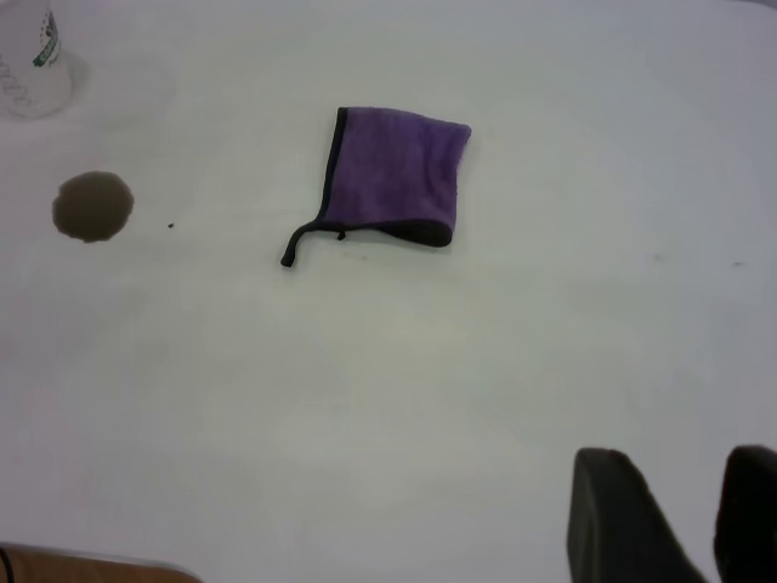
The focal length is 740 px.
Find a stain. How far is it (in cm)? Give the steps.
Location: (91, 204)
Edges: (52, 207), (132, 207)
Span in pixels = 132 - 52 = 80 px
Physical span ≈ 6.0 cm
Depth = focal length * physical span / span in pixels = 740 * 6.0 / 80 = 55.5 cm
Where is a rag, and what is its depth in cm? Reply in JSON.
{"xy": [395, 176], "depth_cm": 57.9}
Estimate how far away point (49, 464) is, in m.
0.477
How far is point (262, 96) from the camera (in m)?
0.631
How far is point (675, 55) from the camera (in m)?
0.665
